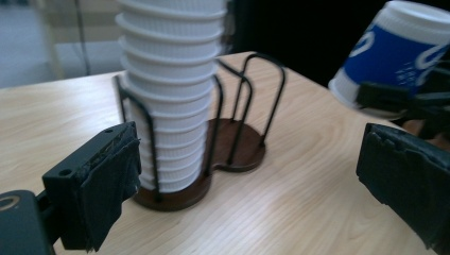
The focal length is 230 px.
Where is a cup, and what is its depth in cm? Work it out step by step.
Pixel: (400, 48)
Edge pixels: (363, 35), (426, 79)
Size in the image = sqrt((426 - 363)^2 + (79 - 35)^2) = 77 px
True size ≈ 6.8 cm
Depth = focal length * true size / size in the image = 230 * 6.8 / 77 = 20.3 cm
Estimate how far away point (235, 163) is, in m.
0.304
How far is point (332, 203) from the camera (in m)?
0.292
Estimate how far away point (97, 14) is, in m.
1.310
